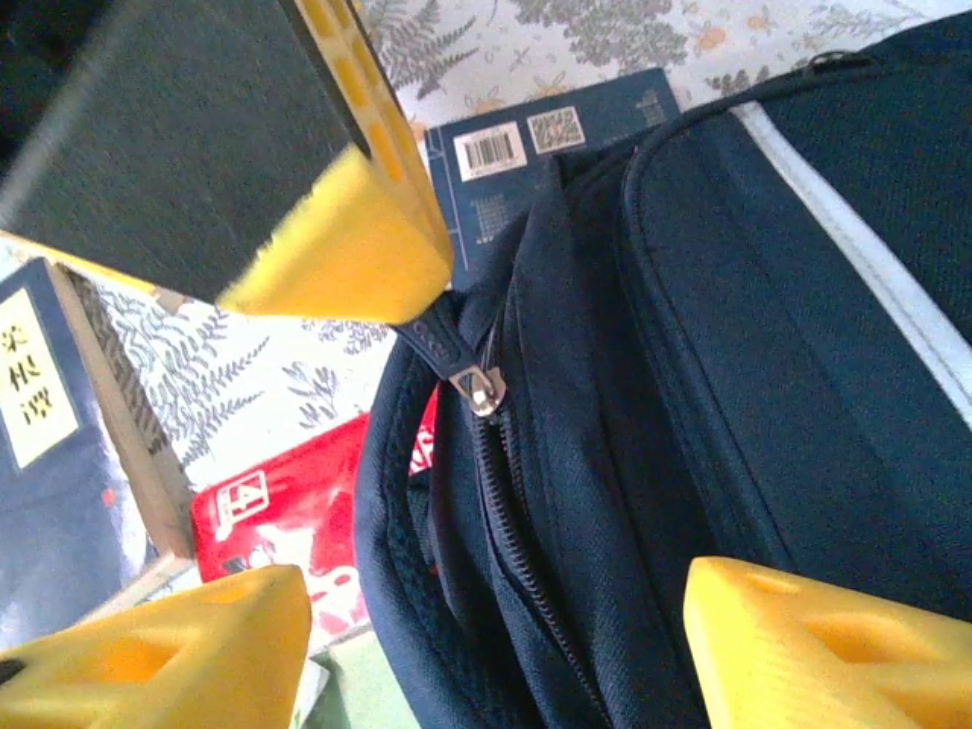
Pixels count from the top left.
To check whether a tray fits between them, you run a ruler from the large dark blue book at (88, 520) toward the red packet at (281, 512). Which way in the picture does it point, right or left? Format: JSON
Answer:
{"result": "right"}
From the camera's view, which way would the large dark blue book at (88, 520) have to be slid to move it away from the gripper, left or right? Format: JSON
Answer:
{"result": "left"}
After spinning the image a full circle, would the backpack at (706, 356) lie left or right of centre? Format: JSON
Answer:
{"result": "right"}
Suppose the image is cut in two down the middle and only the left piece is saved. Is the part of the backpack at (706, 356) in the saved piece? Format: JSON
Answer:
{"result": "no"}
